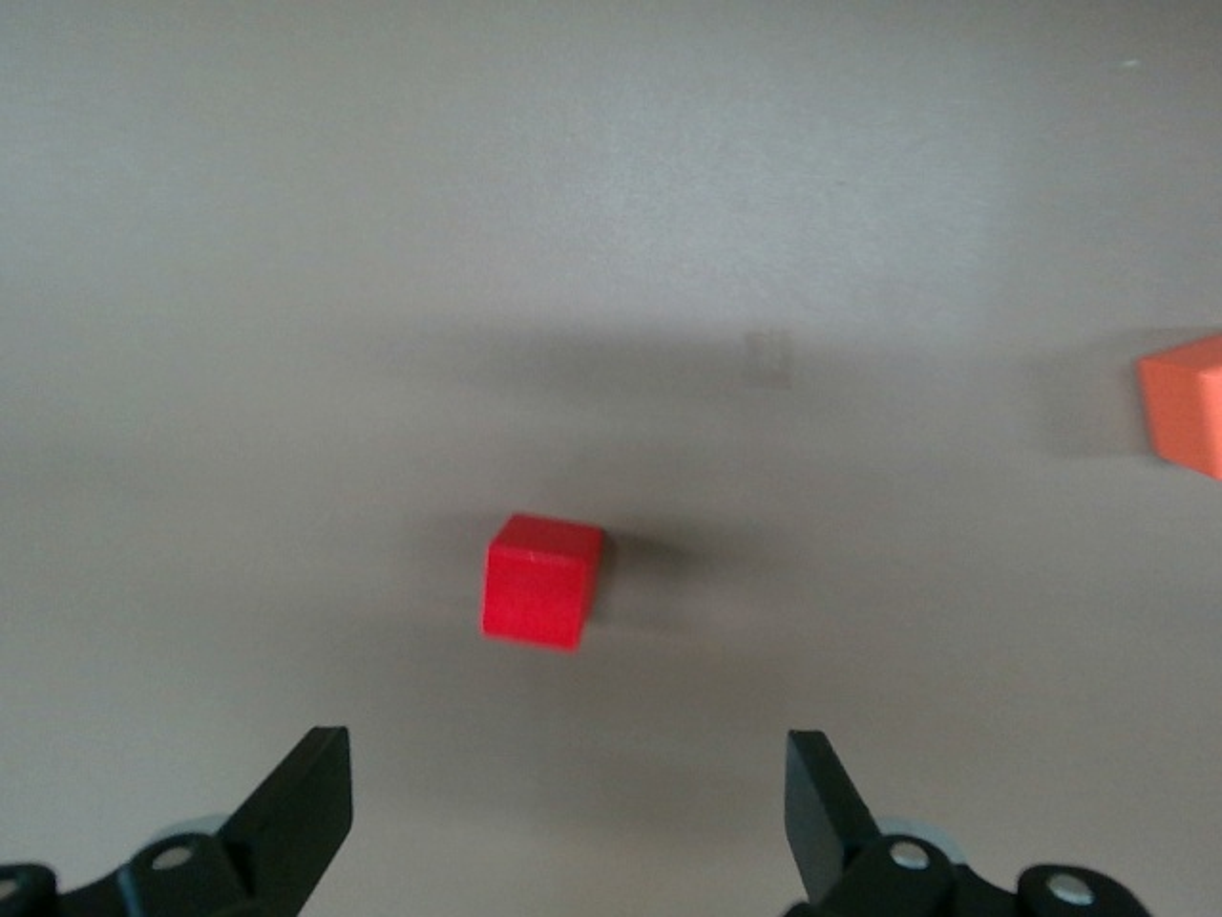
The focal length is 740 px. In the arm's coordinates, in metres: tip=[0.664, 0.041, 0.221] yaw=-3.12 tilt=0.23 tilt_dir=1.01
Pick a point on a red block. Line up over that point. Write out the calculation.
Red block: at (545, 581)
Going straight down, the gripper lands at: (653, 465)
Gap right in the image: about -0.048 m
Gap up in the image: about -0.044 m
Image right, in the arm's axes = (cos(yaw), sin(yaw)) = (cos(-3.12), sin(-3.12)) = (-1.000, -0.022)
Image up, in the arm's axes = (-sin(yaw), cos(yaw)) = (0.022, -1.000)
Move = gap right * image right + gap up * image up = -0.048 * (-1.000, -0.022) + (-0.044) * (0.022, -1.000) = (0.047, 0.045) m
Target = tip + move = (0.664, 0.041) + (0.047, 0.045) = (0.711, 0.086) m
Length of the move = sqrt(0.047^2 + 0.045^2) = 0.065 m
Lined up before moving (within 0.02 m)? 0.065 >= 0.02, so no
